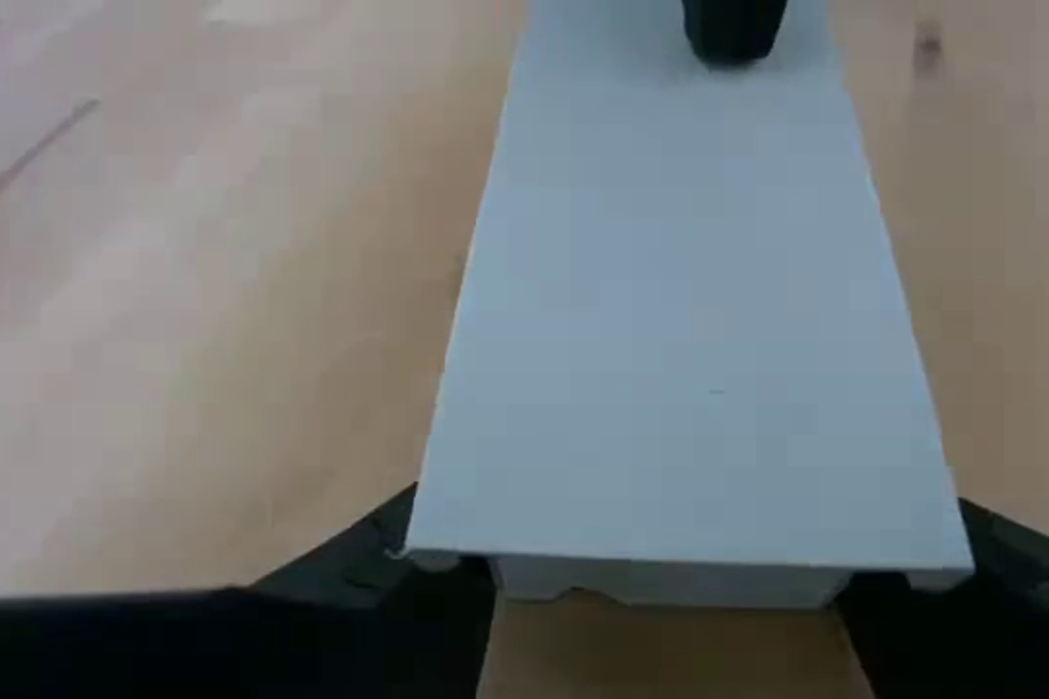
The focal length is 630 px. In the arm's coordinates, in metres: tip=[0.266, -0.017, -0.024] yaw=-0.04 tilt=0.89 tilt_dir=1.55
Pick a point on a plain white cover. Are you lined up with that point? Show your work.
Plain white cover: pixel (688, 420)
Going straight down, the gripper lands at: (663, 464)
Offset right in the picture ≈ 0.000 m
Offset up in the picture ≈ -0.010 m (as if seen from straight overhead; perspective puts the point's pixel above the landing spot)
Picture right, in the arm's axes = (cos(yaw), sin(yaw)) = (cos(-0.04), sin(-0.04)) = (0.999, -0.040)
Picture up, in the arm's axes = (-sin(yaw), cos(yaw)) = (0.040, 0.999)
Move = offset right * picture right + offset up * picture up = 0.000 * (0.999, -0.040) + (-0.010) * (0.040, 0.999) = (0.000, -0.010) m
Target = tip + move = (0.266, -0.017) + (0.000, -0.010) = (0.266, -0.027) m
Distance to move = sqrt(0.000^2 + (-0.010)^2) = 0.010 m
Lined up (within 0.02 m)? 0.010 < 0.02, so yes
